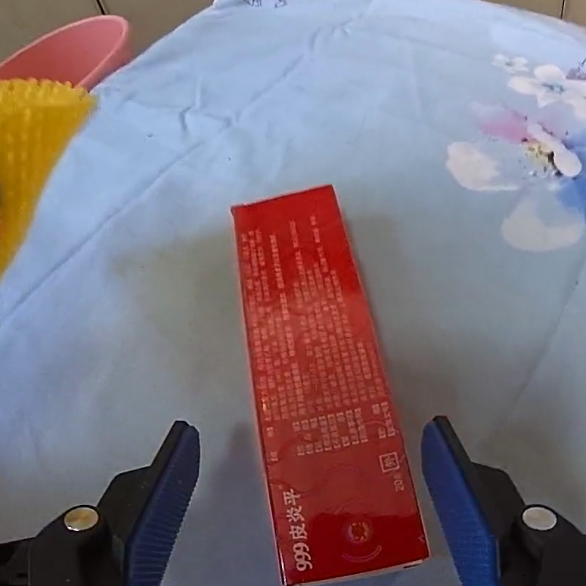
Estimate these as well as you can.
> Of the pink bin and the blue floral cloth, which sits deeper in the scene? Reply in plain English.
The pink bin is farther.
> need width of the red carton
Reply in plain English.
Close to 38 millimeters.
